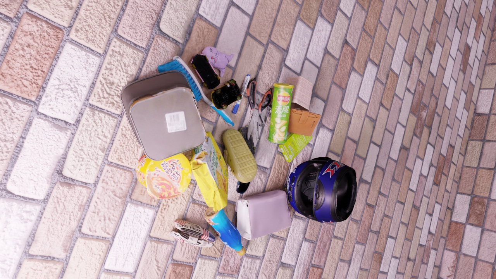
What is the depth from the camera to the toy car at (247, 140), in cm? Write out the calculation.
Edge pixels: (240, 128), (254, 153)
Physical span across the line of sight ≈ 10.3 cm
Span in the image = √((254 - 240)² + (153 - 128)²) = 29 px
Focal length ≈ 360 px
Distance from the camera = focal length × physical span / span in the image = 360 × 10.3 / 29 = 127.9 cm
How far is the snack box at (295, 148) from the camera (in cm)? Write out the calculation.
Edge pixels: (310, 136), (287, 161)
Physical span across the line of sight ≈ 13.9 cm
Span in the image = √((310 - 287)² + (161 - 136)²) = 34 px
Distance from the camera = focal length × physical span / span in the image = 360 × 13.9 / 34 = 147.2 cm
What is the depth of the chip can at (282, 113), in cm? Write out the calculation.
Edge pixels: (284, 83), (277, 143)
Physical span across the line of sight ≈ 22.1 cm
Span in the image = √((284 - 277)² + (143 - 83)²) = 60 px
Distance from the camera = focal length × physical span / span in the image = 360 × 22.1 / 60 = 132.6 cm
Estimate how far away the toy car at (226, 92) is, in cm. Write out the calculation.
Edge pixels: (212, 103), (238, 86)
Physical span across the line of sight ≈ 9.9 cm
Span in the image = √((238 - 212)² + (103 - 86)²) = 31 px
Distance from the camera = focal length × physical span / span in the image = 360 × 9.9 / 31 = 115.0 cm
